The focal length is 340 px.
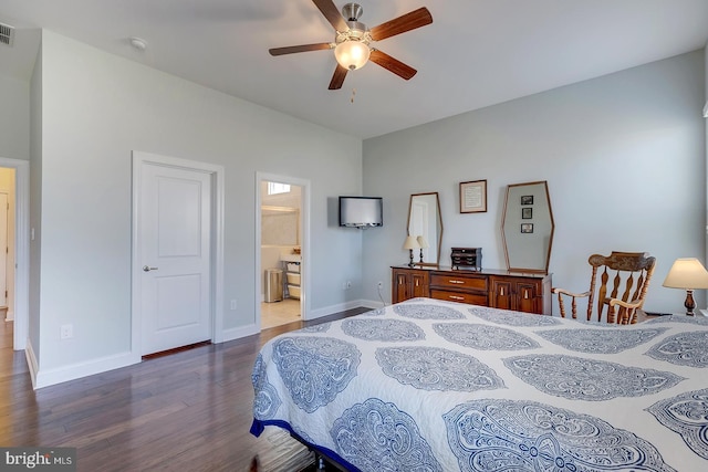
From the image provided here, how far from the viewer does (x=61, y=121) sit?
8.96 feet

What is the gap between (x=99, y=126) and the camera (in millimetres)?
2926

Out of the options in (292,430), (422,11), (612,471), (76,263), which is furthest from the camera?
(76,263)

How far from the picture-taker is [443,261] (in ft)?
15.0

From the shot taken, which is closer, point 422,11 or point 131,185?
point 422,11

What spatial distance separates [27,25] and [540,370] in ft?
13.2

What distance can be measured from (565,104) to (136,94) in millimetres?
4328

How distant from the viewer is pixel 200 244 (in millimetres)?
3684

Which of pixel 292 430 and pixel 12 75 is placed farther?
pixel 12 75

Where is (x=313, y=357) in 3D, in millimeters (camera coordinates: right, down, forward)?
(-173, 521, 1441)

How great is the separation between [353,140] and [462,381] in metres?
4.76

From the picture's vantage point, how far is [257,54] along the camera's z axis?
2953 mm

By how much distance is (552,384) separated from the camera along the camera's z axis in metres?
1.10

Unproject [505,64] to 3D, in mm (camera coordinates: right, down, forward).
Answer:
(1404, -1594, 3129)

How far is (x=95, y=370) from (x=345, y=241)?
334 cm

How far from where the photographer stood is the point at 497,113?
4.09 m

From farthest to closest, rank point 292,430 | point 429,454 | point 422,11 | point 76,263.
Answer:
point 76,263, point 422,11, point 292,430, point 429,454

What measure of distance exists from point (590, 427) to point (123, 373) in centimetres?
337

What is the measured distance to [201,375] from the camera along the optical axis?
113 inches

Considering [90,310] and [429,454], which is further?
[90,310]

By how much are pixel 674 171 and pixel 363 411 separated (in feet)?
11.8

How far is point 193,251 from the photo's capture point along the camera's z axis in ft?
11.9

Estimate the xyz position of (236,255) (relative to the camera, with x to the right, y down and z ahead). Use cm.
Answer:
(-136, 23, 388)
